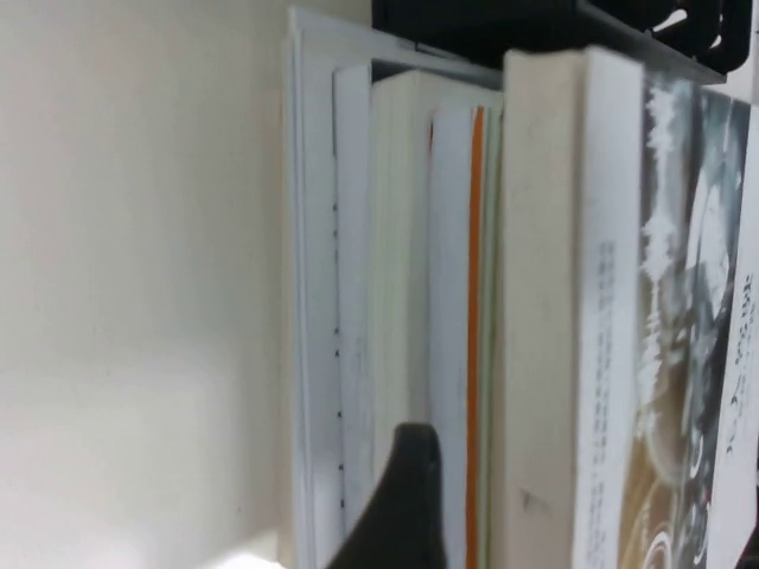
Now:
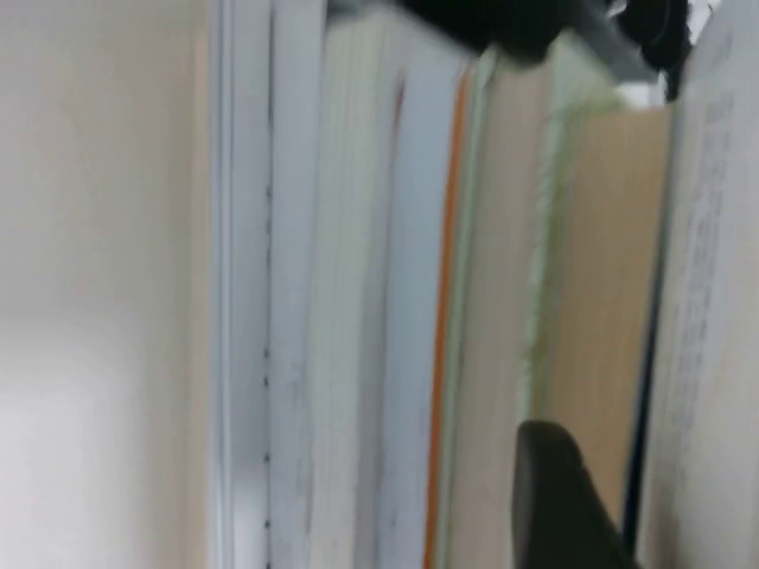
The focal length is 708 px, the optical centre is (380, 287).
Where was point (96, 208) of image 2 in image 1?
[208, 204]
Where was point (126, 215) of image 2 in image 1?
[231, 209]
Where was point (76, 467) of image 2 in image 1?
[195, 412]
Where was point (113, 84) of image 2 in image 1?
[220, 103]
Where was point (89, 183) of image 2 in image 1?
[202, 184]
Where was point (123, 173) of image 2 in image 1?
[229, 175]
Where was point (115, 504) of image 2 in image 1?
[225, 444]
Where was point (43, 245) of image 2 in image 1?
[168, 235]
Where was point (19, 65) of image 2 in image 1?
[148, 93]
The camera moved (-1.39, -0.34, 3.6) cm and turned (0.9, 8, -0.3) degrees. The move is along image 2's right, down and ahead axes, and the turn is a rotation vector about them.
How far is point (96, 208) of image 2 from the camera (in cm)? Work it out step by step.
In image 1: (208, 204)
Lens distortion: small
With the camera's turn undone = (208, 204) rotated by (-0.9, -8, 0.3) degrees = (100, 211)
Shift in x = 100 - 96 = 4 px, too small to triangulate
Estimated depth: about 19.4 cm
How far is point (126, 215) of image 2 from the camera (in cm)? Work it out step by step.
In image 1: (231, 209)
Lens distortion: small
With the camera's turn undone = (231, 209) rotated by (-0.9, -8, 0.3) degrees = (125, 216)
Shift in x = 125 - 126 = -1 px, too small to triangulate
Estimated depth: about 20.3 cm
